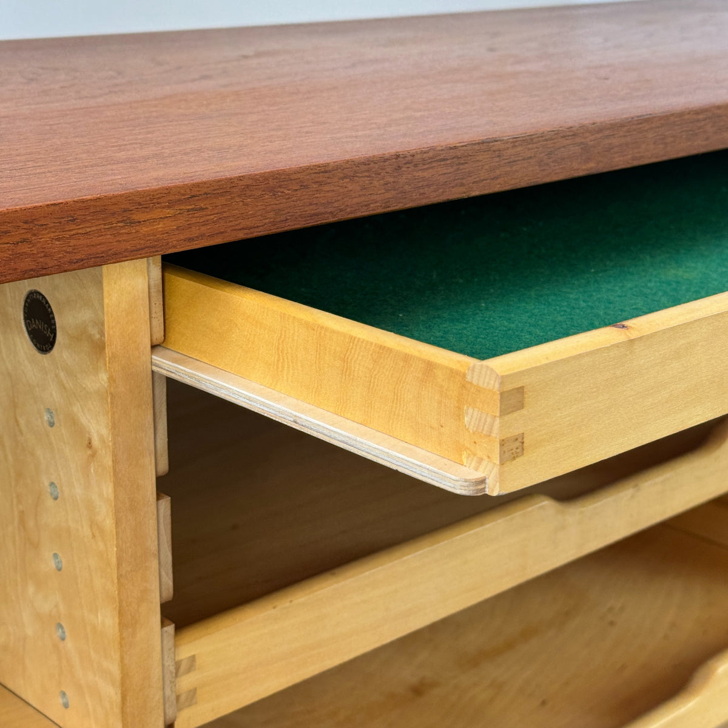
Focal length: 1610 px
Straight-line distance, the black oval label at pixel (x=39, y=321) to the wooden batten at pixel (x=160, y=423): 7.5 cm.
The depth at the point at (x=84, y=392) is 68.6 cm.
The plywood edge layer at pixel (x=321, y=422) is at a depth of 63.0 cm.
The camera is separated from the wooden batten at pixel (x=160, y=423) by 69.0 cm.
